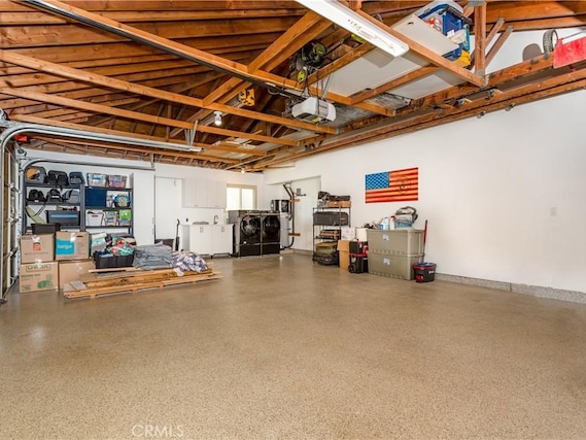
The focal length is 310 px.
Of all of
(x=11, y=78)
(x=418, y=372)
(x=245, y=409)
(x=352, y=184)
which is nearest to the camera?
(x=245, y=409)

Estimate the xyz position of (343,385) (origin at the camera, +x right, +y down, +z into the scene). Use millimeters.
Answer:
(347, 1152, 2147)

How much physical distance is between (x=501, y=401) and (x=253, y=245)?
7699mm

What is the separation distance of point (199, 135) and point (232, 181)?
10.0ft

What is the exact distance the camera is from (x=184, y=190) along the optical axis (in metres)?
9.33

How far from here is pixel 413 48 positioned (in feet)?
9.92

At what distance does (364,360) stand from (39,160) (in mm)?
7517

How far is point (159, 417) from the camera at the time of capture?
1758 millimetres

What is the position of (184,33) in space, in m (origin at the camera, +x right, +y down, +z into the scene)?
(-1.08, -1.86, 3.02)

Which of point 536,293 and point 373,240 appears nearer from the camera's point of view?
point 536,293

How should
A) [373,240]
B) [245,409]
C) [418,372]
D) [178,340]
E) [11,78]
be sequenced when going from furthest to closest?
1. [373,240]
2. [11,78]
3. [178,340]
4. [418,372]
5. [245,409]

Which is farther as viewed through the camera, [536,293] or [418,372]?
[536,293]

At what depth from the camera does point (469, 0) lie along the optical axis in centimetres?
328

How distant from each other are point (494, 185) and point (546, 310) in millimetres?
2133

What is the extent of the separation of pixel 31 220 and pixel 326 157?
288 inches

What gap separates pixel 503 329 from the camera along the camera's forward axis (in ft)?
10.9

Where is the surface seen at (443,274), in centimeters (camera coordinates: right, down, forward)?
(287, 104, 599)

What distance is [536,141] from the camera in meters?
4.80

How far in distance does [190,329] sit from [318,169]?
6615 millimetres

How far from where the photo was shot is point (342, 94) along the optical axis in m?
4.53

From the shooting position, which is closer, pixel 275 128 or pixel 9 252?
pixel 9 252

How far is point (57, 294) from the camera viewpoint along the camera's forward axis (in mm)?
4615

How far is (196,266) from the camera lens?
5644mm
